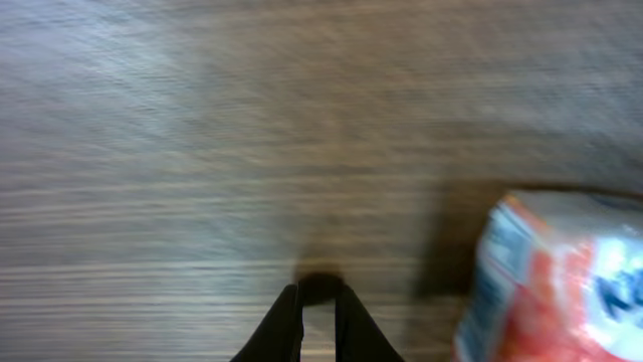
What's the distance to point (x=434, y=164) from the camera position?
81 mm

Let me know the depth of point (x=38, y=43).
79 mm

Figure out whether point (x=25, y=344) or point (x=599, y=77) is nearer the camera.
point (x=599, y=77)

